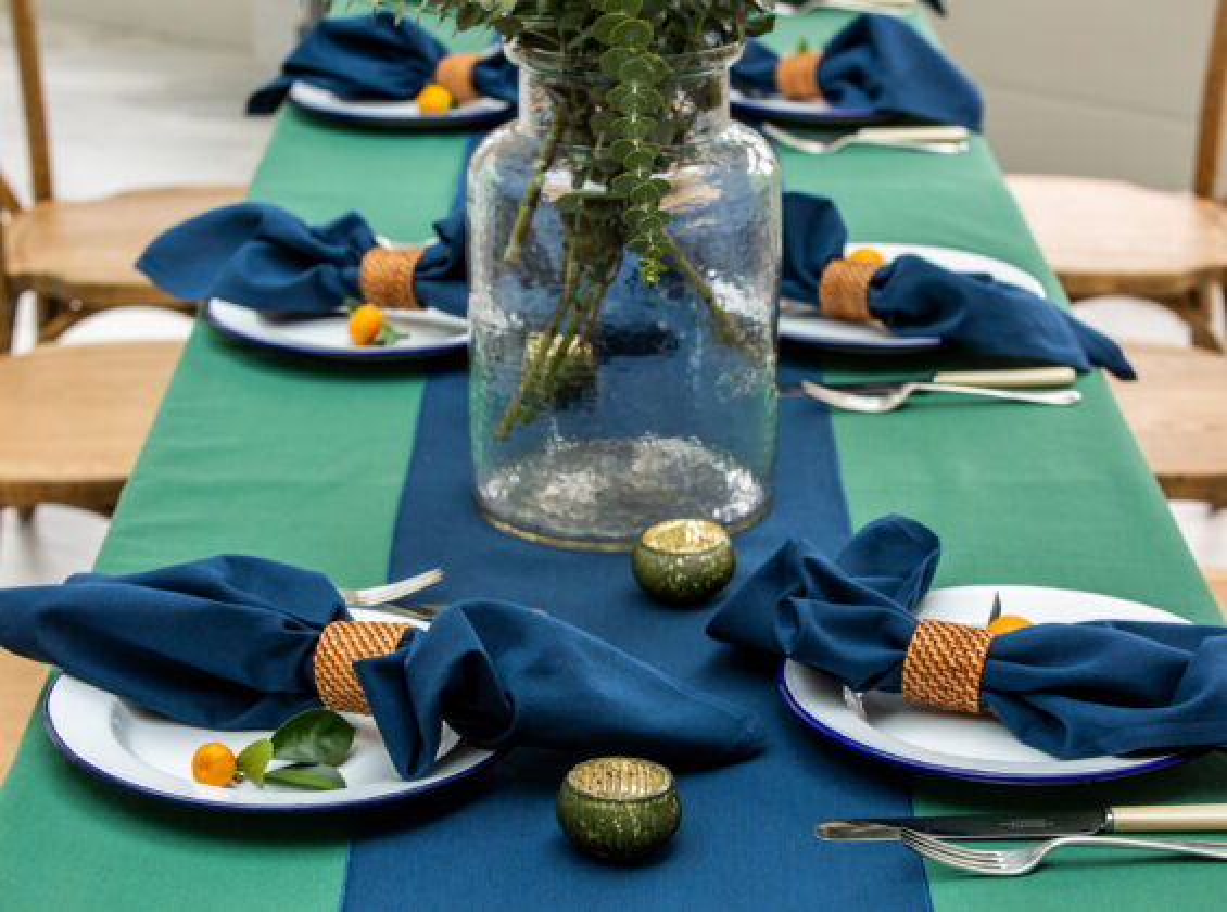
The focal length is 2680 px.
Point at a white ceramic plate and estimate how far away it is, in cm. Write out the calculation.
Position in the image: (174, 745)
Edge pixels: (48, 732), (483, 767)
Span in pixels = sqrt((483 - 48)^2 + (767 - 732)^2) = 436 px
True span: about 25.0 cm
Distance from the camera = focal length * true span / span in pixels = 2680 * 25.0 / 436 = 153.7 cm
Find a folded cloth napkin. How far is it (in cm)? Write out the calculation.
Position in the image: (930, 298)
Edge pixels: (787, 246), (1130, 368)
Span in pixels = sqrt((1130 - 787)^2 + (368 - 246)^2) = 364 px
True span: about 28.4 cm
Distance from the camera = focal length * true span / span in pixels = 2680 * 28.4 / 364 = 209.1 cm
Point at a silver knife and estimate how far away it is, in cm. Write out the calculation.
Position in the image: (965, 381)
Edge pixels: (780, 389), (1076, 374)
Span in pixels = sqrt((1076 - 780)^2 + (389 - 374)^2) = 296 px
True span: about 22.7 cm
Distance from the camera = focal length * true span / span in pixels = 2680 * 22.7 / 296 = 205.5 cm
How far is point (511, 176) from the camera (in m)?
1.757
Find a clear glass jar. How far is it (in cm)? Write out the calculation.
Position in the image: (635, 339)
Edge pixels: (596, 66), (617, 548)
Span in pixels = sqrt((617 - 596)^2 + (548 - 66)^2) = 482 px
True span: about 32.3 cm
Distance from the camera = focal length * true span / span in pixels = 2680 * 32.3 / 482 = 179.6 cm
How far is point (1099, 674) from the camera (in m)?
1.533
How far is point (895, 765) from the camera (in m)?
1.535
